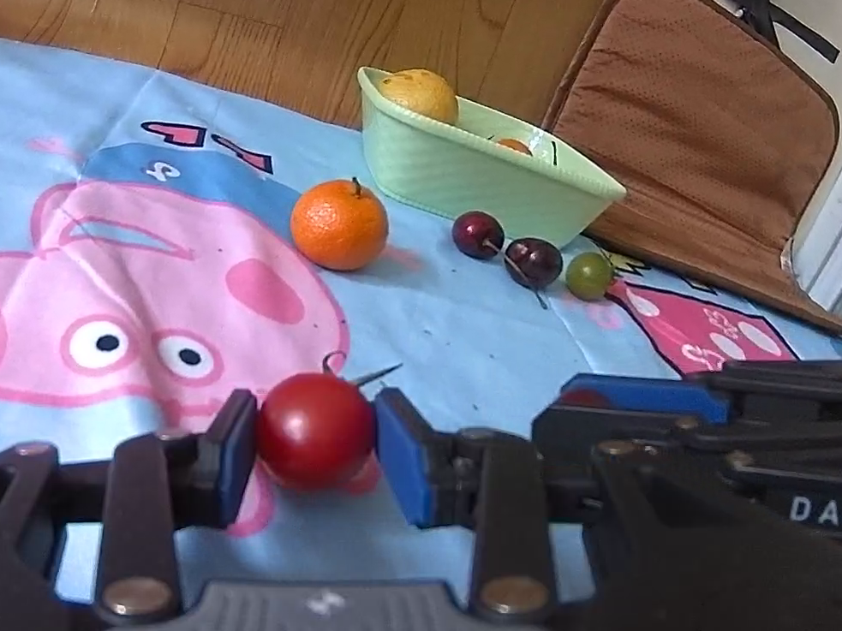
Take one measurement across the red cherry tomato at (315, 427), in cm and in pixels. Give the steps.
Physical size ≈ 2.9 cm
Edges: (313, 373), (318, 491)
Size in pixels = sqrt((318 - 313)^2 + (491 - 373)^2) = 118 px
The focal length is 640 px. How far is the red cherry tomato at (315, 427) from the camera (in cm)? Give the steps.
Depth = focal length * physical size / size in pixels = 640 * 2.9 / 118 = 15.7 cm
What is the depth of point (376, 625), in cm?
5.3
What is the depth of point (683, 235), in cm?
54.1
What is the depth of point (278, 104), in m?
0.502
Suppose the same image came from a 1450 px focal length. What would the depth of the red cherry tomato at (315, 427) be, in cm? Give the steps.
Depth = focal length * physical size / size in pixels = 1450 * 2.9 / 118 = 35.6 cm
